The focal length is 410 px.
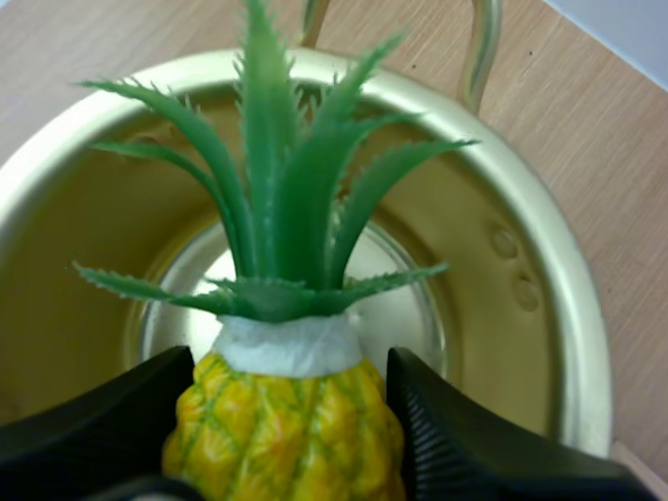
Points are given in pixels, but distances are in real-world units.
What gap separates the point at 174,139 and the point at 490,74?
0.486 ft

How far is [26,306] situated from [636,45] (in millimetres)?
262

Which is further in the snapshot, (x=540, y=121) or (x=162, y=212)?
(x=540, y=121)

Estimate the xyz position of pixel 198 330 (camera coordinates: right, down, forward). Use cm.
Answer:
(-5.6, 3.1, 16.3)

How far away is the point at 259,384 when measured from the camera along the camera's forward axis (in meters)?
0.08

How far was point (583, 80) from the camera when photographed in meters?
0.19

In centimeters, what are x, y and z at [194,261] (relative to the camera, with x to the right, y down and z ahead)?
(-5.7, 0.3, 16.3)

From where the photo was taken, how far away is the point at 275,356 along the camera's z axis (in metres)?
0.09

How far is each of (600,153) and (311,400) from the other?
177 mm

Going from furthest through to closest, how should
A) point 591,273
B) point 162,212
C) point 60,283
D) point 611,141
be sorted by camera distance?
1. point 611,141
2. point 162,212
3. point 60,283
4. point 591,273

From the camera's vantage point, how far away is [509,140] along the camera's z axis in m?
0.18

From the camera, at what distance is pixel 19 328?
0.360ft

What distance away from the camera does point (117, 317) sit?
14.8 cm

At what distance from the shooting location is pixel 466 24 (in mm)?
194

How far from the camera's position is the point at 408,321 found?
16.3 centimetres

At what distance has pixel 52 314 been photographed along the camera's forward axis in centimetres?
12.0

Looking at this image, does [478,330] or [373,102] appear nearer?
[373,102]

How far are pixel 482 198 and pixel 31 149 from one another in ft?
0.39

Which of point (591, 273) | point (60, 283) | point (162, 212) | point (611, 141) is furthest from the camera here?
point (611, 141)

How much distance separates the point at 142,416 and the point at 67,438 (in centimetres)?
2.3

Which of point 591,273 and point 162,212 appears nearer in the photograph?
point 591,273

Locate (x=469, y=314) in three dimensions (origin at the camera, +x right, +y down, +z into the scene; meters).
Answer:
(0.046, 0.021, 0.142)

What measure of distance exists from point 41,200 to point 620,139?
0.22 metres
